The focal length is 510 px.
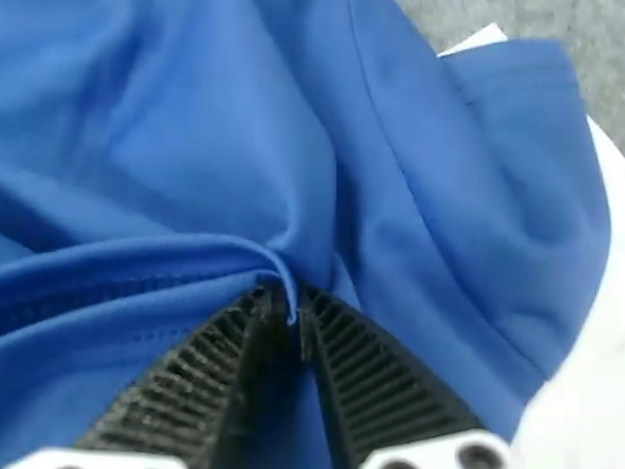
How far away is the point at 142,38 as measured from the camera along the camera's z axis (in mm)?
155

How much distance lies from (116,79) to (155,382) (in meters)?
0.099

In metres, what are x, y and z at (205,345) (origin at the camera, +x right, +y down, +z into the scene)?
(-0.022, 0.023, 0.106)

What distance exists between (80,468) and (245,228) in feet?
0.265

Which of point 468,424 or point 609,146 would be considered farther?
point 609,146

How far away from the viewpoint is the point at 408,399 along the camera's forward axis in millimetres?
91

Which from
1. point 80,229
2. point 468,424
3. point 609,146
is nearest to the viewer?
point 468,424

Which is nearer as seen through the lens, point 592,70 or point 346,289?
point 346,289

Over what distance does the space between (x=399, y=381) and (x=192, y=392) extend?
1.49 inches

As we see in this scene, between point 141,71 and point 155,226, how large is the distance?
0.157ft

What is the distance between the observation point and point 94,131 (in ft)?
0.503

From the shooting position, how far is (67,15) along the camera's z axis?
0.154 meters

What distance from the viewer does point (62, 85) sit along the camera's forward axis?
15.1cm

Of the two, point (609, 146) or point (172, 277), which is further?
point (609, 146)

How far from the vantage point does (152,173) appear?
0.494ft

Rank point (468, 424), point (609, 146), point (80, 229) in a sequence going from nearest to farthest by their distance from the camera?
1. point (468, 424)
2. point (80, 229)
3. point (609, 146)

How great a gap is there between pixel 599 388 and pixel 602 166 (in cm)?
7.0

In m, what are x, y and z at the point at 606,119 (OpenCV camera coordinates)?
(0.097, -0.038, 0.168)

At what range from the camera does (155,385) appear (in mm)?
94

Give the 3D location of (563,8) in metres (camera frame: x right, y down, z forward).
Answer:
(0.084, -0.076, 0.170)

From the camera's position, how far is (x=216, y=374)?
9.8 cm

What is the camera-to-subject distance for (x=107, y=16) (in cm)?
15.4

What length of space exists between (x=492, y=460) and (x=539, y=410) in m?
0.090
